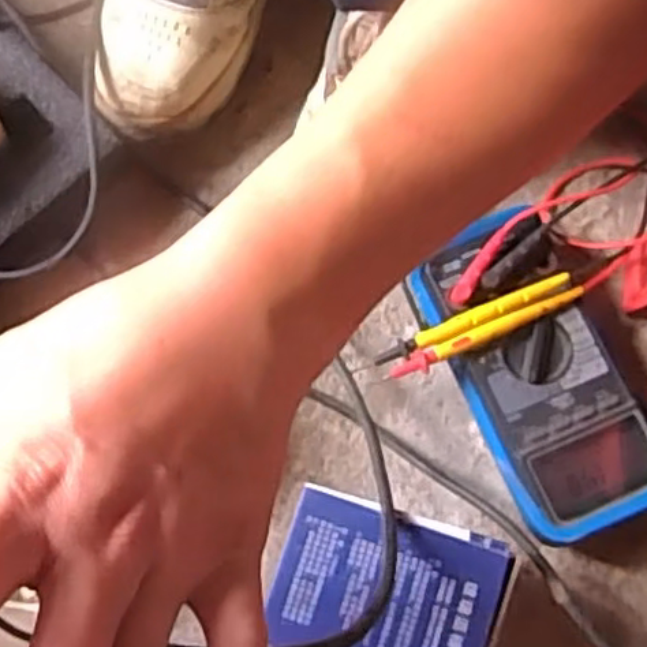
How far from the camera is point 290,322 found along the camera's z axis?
25.2 centimetres

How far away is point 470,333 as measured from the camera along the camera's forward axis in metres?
0.516

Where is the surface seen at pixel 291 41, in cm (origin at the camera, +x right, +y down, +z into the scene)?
(-2.3, -19.9, 61.4)

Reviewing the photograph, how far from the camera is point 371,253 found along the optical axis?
257 millimetres

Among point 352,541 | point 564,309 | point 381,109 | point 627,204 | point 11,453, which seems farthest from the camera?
point 627,204

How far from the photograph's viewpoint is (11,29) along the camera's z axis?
0.564m

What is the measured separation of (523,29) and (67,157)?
354mm

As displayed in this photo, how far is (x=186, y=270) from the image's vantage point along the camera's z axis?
0.825ft

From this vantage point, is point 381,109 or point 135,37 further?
point 135,37

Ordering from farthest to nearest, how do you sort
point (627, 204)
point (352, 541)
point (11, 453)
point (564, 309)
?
point (627, 204), point (564, 309), point (352, 541), point (11, 453)

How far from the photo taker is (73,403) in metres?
0.235

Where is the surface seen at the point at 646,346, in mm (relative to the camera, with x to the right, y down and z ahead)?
(208, 14, 563)

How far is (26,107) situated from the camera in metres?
0.555

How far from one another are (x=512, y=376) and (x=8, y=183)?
333 mm

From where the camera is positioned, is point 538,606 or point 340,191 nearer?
point 340,191

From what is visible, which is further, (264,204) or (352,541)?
(352,541)

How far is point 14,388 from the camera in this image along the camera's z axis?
0.257m

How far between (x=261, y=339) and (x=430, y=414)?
0.324 meters

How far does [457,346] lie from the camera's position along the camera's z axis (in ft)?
1.693

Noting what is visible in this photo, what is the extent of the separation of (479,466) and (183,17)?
340mm

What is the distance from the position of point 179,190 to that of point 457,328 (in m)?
0.216

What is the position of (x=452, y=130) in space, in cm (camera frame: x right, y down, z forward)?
(3.9, -5.8, 26.1)

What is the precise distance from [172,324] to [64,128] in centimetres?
34.9
